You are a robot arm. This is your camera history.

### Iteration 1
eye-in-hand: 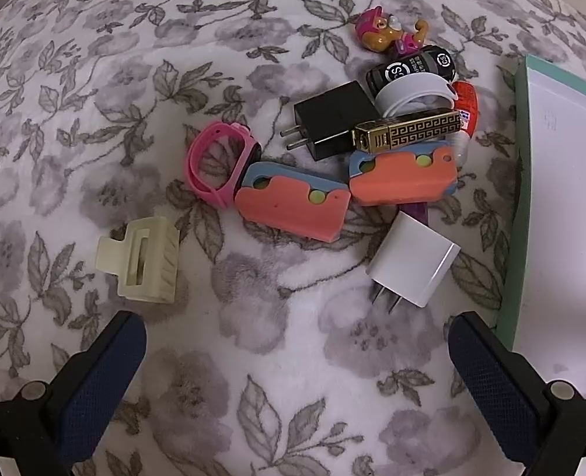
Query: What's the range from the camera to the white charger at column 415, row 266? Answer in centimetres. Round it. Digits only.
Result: 20
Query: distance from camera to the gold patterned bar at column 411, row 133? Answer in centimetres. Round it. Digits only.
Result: 22
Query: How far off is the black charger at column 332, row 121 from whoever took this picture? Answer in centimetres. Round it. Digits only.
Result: 23
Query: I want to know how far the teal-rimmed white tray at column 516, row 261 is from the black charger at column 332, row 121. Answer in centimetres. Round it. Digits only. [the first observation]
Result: 16

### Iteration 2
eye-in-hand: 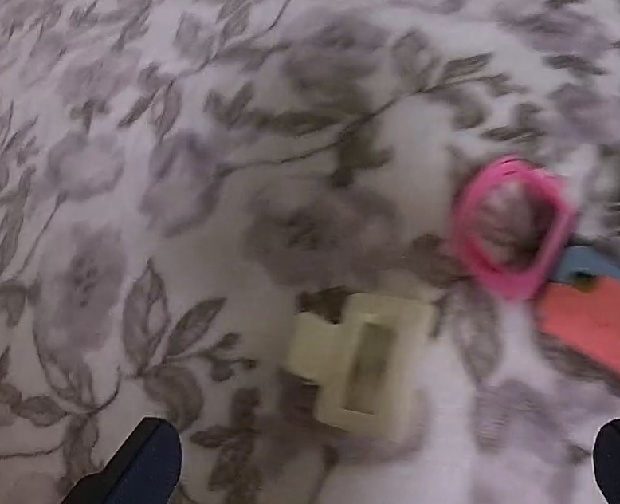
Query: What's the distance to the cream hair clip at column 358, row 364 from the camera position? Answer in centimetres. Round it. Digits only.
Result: 17
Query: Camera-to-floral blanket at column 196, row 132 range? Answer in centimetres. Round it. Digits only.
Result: 26
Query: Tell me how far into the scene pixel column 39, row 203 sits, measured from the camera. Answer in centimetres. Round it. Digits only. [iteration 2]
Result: 27

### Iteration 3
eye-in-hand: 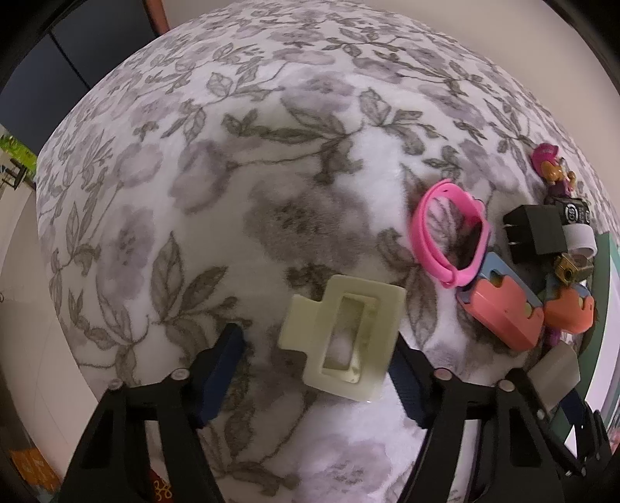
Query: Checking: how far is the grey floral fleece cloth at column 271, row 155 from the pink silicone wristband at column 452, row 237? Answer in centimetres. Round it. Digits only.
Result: 13
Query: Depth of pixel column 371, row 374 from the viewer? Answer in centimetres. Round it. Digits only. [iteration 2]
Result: 17
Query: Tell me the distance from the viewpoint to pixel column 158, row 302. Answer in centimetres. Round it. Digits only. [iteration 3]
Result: 12
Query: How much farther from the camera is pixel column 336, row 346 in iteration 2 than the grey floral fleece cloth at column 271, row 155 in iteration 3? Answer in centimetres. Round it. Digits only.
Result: 3
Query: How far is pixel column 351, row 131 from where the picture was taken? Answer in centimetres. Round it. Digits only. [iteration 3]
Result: 15
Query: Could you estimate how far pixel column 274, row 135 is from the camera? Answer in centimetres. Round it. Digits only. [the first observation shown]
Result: 26
